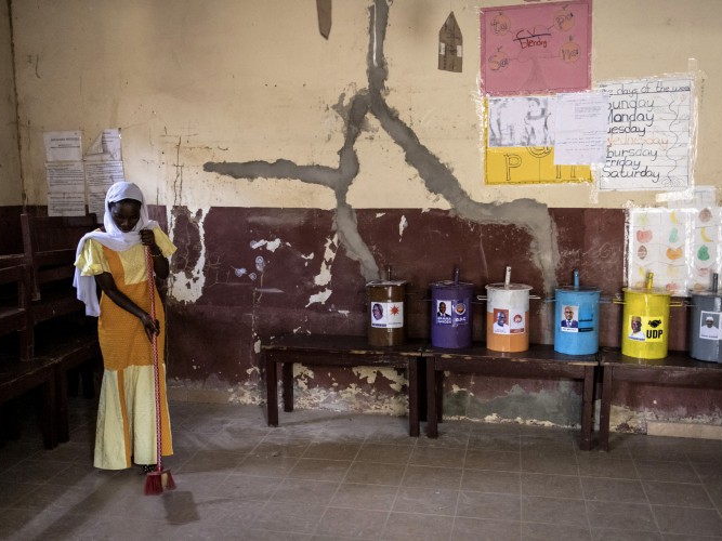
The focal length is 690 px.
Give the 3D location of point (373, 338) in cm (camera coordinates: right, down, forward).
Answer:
(9, 45, 456)

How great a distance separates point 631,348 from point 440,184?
5.25ft

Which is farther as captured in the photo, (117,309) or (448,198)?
(448,198)

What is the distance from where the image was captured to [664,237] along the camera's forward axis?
172 inches

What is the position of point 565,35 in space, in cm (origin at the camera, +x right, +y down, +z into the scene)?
(129, -148, 433)

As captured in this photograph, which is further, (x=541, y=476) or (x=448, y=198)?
(x=448, y=198)

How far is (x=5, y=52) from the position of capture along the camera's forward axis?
5.18 meters

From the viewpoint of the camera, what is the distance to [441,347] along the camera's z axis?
445 cm

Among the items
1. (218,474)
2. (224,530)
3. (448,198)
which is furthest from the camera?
(448,198)

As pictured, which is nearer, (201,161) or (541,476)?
(541,476)

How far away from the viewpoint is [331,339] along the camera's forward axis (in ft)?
15.7

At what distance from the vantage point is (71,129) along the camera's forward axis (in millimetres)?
5247

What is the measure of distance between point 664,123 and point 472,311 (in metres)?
1.68

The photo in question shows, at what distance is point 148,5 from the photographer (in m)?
4.97

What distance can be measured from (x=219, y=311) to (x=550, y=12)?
10.1 ft

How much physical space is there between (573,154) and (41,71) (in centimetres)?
394

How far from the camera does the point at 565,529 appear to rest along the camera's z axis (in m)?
3.28

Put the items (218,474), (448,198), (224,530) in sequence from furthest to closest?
(448,198), (218,474), (224,530)

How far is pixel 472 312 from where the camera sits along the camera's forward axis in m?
4.63

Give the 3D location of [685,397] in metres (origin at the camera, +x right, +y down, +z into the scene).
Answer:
(2.09, 0.82, 4.44)

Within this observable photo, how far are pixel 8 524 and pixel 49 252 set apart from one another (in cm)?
183

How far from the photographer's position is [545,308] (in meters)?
4.58

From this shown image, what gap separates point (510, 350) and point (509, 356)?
0.36 feet
